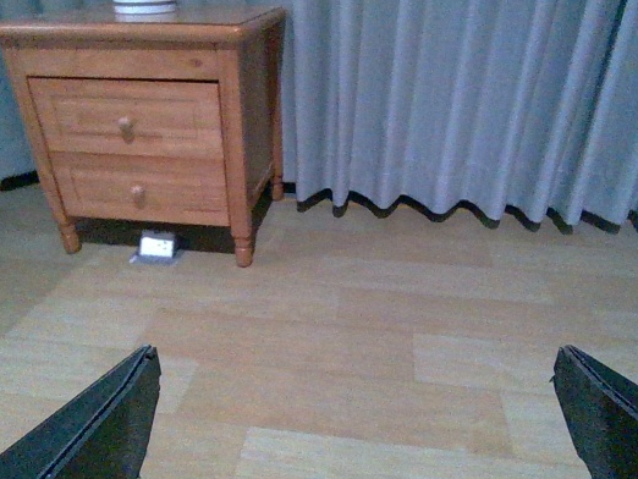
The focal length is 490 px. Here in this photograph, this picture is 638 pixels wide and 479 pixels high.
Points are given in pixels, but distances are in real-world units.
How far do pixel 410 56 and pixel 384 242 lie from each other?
43.0 cm

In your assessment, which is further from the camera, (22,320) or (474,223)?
(474,223)

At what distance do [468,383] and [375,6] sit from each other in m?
0.769

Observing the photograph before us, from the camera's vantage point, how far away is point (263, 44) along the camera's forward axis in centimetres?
101.2

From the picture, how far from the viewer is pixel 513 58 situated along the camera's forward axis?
1.048 meters

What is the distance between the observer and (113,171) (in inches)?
37.75

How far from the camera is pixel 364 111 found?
3.743 ft

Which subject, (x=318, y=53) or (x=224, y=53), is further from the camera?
(x=318, y=53)

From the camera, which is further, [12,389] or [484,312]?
[484,312]

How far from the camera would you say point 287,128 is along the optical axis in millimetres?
1206

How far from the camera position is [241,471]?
665mm

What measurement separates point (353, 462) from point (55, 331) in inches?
24.33

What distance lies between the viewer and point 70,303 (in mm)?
993

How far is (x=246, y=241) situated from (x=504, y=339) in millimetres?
548

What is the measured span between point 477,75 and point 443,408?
71.0cm

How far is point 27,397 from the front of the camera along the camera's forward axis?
767mm

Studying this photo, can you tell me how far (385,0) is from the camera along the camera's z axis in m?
1.018

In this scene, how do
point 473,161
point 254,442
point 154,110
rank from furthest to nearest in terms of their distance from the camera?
point 473,161 > point 154,110 > point 254,442

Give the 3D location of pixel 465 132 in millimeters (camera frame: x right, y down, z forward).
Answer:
(340, -249, 1143)

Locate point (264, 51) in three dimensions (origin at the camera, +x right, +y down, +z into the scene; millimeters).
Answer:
(-114, -393, 1030)

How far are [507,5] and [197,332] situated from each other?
907 mm

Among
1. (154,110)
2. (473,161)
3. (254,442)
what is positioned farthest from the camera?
(473,161)

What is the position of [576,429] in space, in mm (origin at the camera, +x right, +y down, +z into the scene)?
(50, 37, 92)
